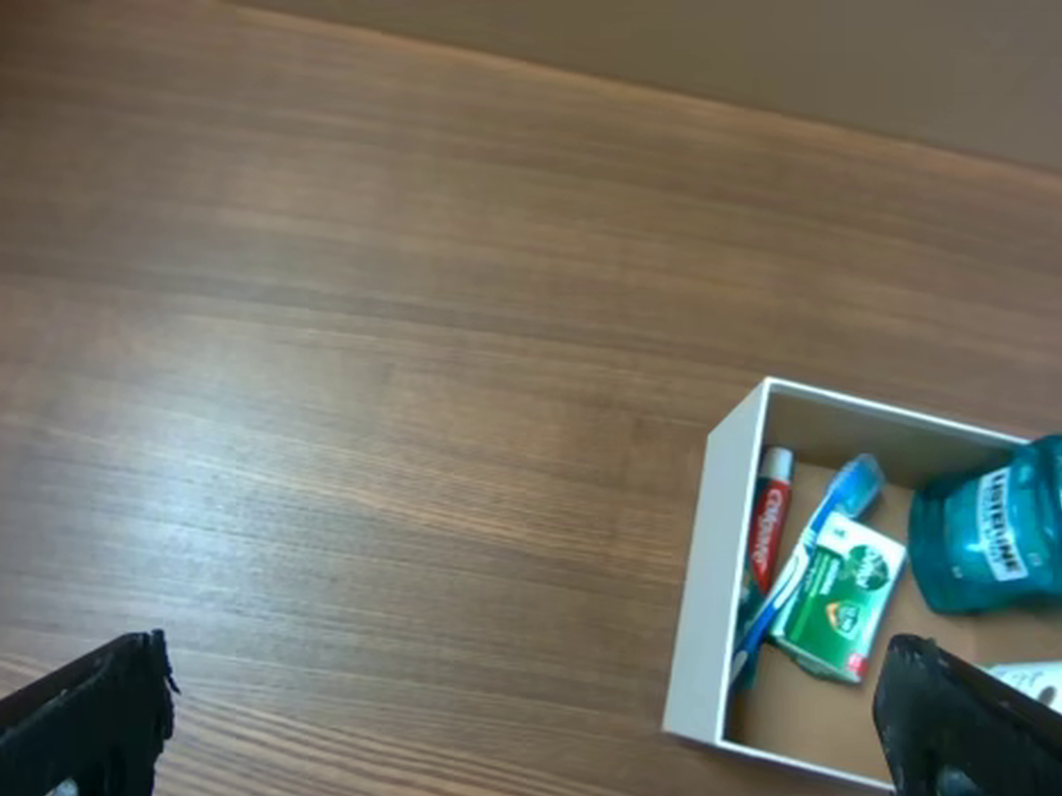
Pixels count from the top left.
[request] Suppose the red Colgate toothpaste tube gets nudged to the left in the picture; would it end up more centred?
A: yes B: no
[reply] A
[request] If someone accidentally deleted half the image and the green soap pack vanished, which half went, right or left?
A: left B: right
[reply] B
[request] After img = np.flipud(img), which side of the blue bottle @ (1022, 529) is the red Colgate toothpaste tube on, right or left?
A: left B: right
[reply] A
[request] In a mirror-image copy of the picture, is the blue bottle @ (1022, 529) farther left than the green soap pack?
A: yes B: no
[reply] A
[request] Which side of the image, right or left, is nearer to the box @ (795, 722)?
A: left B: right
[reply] B
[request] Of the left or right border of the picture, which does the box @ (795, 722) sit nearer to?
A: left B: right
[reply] B
